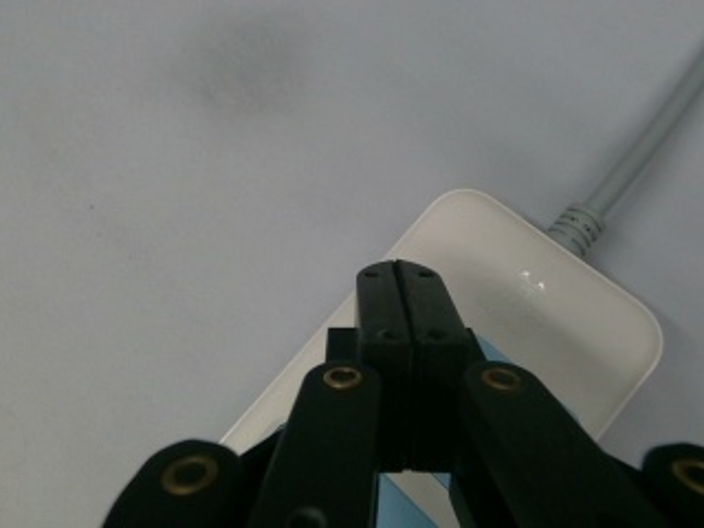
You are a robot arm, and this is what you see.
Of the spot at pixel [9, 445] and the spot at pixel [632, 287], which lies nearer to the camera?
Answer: the spot at pixel [632, 287]
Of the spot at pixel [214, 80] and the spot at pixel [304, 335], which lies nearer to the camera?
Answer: the spot at pixel [304, 335]
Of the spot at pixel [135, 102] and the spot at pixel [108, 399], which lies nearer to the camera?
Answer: the spot at pixel [108, 399]
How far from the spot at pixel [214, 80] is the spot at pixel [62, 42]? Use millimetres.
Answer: 84 mm
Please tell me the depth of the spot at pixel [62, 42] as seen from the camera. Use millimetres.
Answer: 215 mm
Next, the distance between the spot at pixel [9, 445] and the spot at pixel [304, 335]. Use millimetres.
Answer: 115 mm
